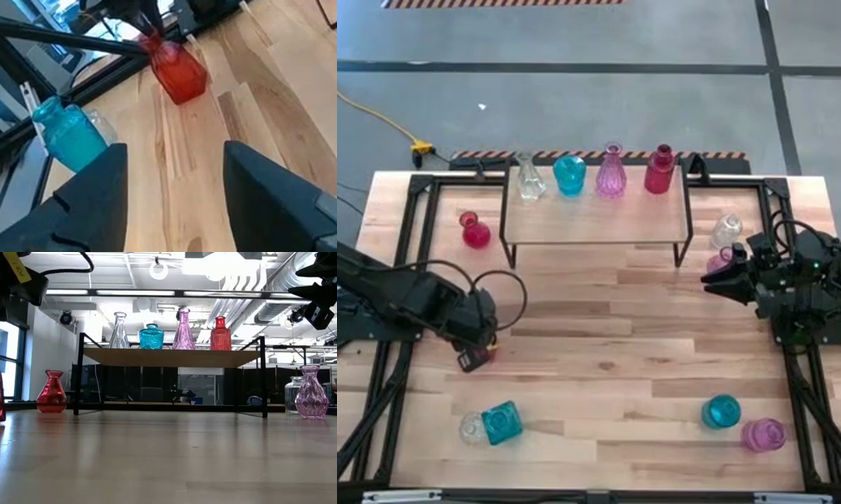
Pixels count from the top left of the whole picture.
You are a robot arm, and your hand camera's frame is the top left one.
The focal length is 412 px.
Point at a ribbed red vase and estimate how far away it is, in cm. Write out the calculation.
Position in the image: (176, 68)
Edges: (153, 32), (196, 96)
Size in the image = sqrt((196 - 153)**2 + (96 - 32)**2) = 77 px
Real size ~ 11.1 cm
Depth = focal length * real size / size in the image = 412 * 11.1 / 77 = 59.4 cm
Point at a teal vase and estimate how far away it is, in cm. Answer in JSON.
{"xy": [66, 129], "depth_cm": 54.3}
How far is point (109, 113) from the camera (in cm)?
73.6
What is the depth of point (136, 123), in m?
0.648
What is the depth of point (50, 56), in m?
2.011
